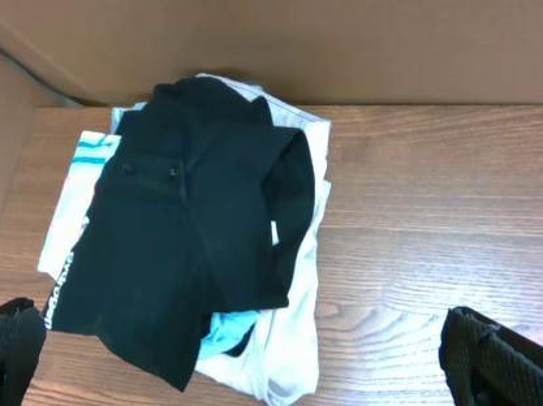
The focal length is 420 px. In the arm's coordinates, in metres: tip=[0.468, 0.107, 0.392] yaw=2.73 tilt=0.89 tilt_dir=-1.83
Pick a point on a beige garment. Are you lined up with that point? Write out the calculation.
Beige garment: pixel (288, 336)
Where the gripper would land, going straight down: (304, 354)
Gap right in the picture: about -0.015 m
Gap up in the picture: about 0.016 m
Picture right, in the arm's axes = (cos(yaw), sin(yaw)) = (cos(2.73), sin(2.73)) = (-0.916, 0.400)
Picture up, in the arm's axes = (-sin(yaw), cos(yaw)) = (-0.400, -0.916)
Move = gap right * picture right + gap up * picture up = -0.015 * (-0.916, 0.400) + 0.016 * (-0.400, -0.916) = (0.007, -0.021) m
New position = tip + move = (0.468, 0.107) + (0.007, -0.021) = (0.475, 0.086) m
Length of the move = sqrt(0.007^2 + (-0.021)^2) = 0.022 m
Lined up (within 0.02 m)? 0.022 >= 0.02, so no
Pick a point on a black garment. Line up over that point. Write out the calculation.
Black garment: pixel (189, 237)
Where the gripper would land, going straight down: (304, 354)
Gap right in the picture: about -0.079 m
Gap up in the picture: about 0.082 m
Picture right, in the arm's axes = (cos(yaw), sin(yaw)) = (cos(2.73), sin(2.73)) = (-0.916, 0.400)
Picture up, in the arm's axes = (-sin(yaw), cos(yaw)) = (-0.400, -0.916)
Move = gap right * picture right + gap up * picture up = -0.079 * (-0.916, 0.400) + 0.082 * (-0.400, -0.916) = (0.040, -0.107) m
New position = tip + move = (0.468, 0.107) + (0.040, -0.107) = (0.508, 0.000) m
Length of the move = sqrt(0.040^2 + (-0.107)^2) = 0.114 m
Already lined up (within 0.02 m)? 0.114 >= 0.02, so no
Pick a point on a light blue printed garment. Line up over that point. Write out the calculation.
Light blue printed garment: pixel (91, 152)
Where the gripper would land, going straight down: (304, 354)
Gap right in the picture: about -0.208 m
Gap up in the picture: about 0.193 m
Picture right, in the arm's axes = (cos(yaw), sin(yaw)) = (cos(2.73), sin(2.73)) = (-0.916, 0.400)
Picture up, in the arm's axes = (-sin(yaw), cos(yaw)) = (-0.400, -0.916)
Move = gap right * picture right + gap up * picture up = -0.208 * (-0.916, 0.400) + 0.193 * (-0.400, -0.916) = (0.113, -0.260) m
New position = tip + move = (0.468, 0.107) + (0.113, -0.260) = (0.581, -0.153) m
Length of the move = sqrt(0.113^2 + (-0.260)^2) = 0.283 m
Already lined up (within 0.02 m)? 0.283 >= 0.02, so no
